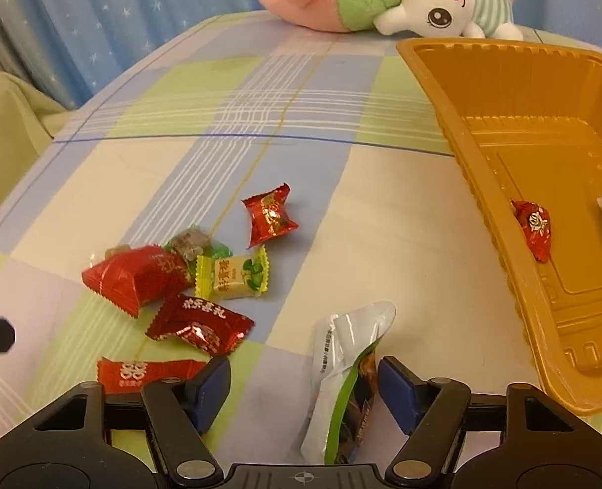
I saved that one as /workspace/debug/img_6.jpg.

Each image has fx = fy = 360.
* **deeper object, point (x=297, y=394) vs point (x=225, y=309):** Point (x=225, y=309).
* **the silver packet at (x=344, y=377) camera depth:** 13 centimeters.
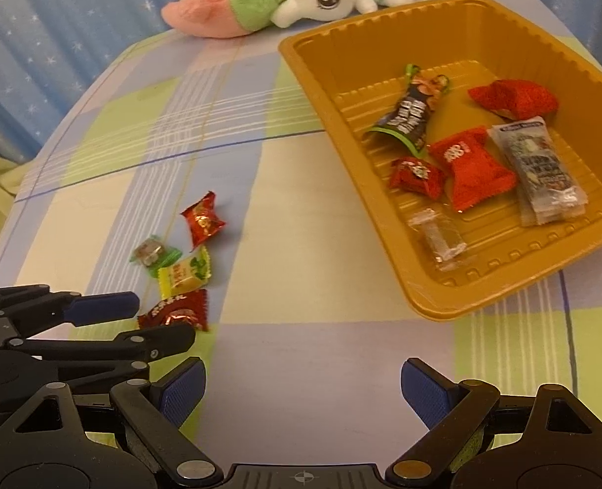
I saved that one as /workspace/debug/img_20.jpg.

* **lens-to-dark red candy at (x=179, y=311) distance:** 23 centimeters.
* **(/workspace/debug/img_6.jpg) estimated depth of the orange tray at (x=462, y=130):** 17 centimeters.
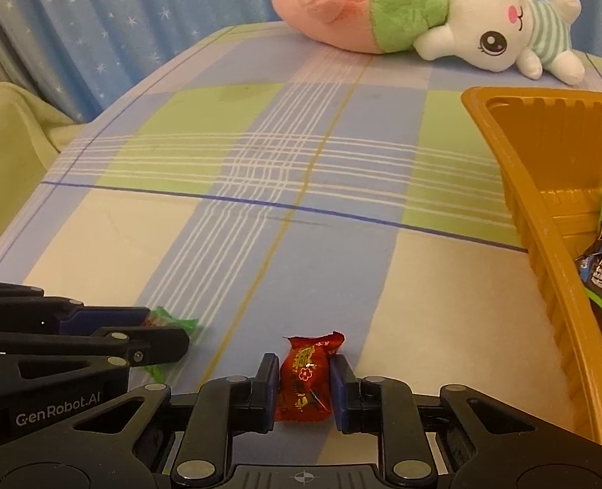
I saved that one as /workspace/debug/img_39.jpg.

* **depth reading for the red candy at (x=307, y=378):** 13 centimeters.
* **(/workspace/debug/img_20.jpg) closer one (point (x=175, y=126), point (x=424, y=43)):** Point (x=424, y=43).
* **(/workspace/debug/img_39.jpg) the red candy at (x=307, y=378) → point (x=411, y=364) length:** 6 centimeters.
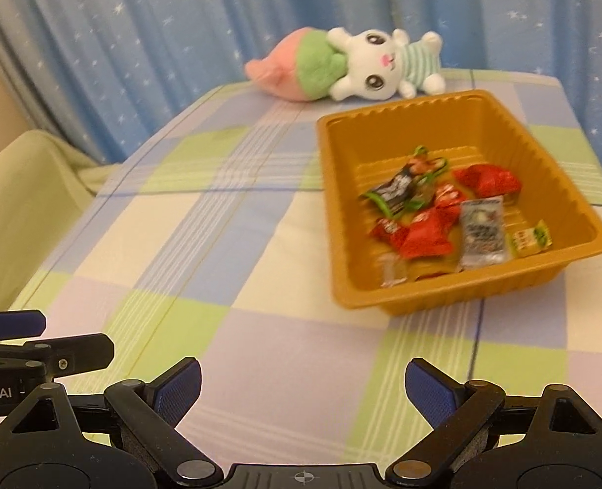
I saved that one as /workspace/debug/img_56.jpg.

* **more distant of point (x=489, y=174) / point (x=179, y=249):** Point (x=179, y=249).
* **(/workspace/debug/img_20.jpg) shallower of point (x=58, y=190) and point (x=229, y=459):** Point (x=229, y=459).
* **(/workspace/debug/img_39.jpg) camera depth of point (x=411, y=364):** 16 centimeters.
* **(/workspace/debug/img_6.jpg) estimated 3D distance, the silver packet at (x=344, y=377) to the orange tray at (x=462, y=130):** 13 centimeters.
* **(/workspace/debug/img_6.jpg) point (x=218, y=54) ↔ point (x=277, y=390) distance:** 47 centimeters.
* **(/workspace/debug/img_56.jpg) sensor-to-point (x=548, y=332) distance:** 23 centimeters.
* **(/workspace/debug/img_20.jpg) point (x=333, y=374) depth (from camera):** 20 centimeters.
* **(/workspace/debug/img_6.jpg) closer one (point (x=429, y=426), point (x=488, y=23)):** Point (x=429, y=426).
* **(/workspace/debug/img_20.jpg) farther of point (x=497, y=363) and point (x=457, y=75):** Point (x=457, y=75).
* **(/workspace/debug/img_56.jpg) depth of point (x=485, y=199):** 32 centimeters.
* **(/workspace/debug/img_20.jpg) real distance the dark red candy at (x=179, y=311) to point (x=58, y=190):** 31 centimeters.
